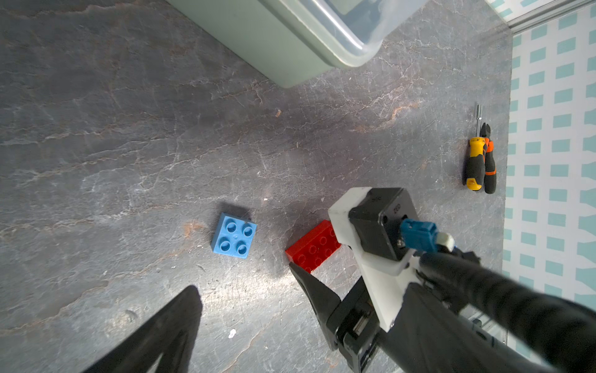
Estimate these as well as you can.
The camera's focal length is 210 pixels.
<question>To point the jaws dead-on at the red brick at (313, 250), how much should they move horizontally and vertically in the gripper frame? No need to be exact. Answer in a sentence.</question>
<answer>It's 2 centimetres right and 8 centimetres down in the gripper's frame.</answer>
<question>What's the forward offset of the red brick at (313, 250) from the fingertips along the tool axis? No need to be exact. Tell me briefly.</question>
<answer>12 centimetres or so.</answer>
